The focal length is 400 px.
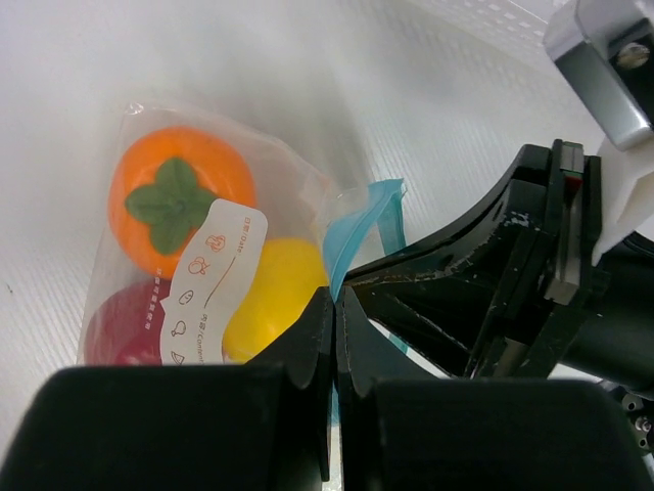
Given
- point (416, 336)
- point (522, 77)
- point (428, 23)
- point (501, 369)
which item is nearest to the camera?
point (501, 369)

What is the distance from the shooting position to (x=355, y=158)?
28.4cm

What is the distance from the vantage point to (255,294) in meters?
0.208

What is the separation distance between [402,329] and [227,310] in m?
0.087

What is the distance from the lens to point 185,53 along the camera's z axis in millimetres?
252

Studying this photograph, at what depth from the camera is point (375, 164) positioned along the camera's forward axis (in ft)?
0.943

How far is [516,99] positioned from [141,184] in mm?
273

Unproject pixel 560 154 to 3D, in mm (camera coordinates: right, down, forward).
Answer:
(84, -34, 146)

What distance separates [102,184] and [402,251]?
0.192m

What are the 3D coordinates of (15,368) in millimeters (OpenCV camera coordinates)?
(-203, 78, 253)

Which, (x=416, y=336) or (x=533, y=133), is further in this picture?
(x=533, y=133)

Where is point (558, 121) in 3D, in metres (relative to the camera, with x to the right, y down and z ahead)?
(0.180, -0.099, 0.315)

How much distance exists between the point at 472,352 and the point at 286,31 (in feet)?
0.750

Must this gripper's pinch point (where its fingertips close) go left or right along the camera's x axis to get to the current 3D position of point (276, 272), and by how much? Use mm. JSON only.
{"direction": "left", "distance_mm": 31}

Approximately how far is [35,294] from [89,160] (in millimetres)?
92

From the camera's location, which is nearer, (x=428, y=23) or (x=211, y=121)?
(x=211, y=121)

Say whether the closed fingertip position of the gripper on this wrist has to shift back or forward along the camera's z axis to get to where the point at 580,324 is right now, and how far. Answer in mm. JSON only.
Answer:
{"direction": "back", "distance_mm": 25}

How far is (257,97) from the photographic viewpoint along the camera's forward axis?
264mm

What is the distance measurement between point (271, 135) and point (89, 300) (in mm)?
159

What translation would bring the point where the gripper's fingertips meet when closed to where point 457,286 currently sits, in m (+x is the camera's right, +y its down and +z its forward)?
(0.050, -0.002, 0.015)

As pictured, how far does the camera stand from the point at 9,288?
247mm

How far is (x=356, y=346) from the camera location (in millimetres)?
89

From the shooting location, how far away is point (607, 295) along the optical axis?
134 millimetres

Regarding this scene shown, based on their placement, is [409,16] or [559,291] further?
[409,16]

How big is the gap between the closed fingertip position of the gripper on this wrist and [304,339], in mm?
56

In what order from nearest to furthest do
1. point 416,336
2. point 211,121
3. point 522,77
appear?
point 416,336, point 211,121, point 522,77

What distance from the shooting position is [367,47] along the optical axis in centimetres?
27.6
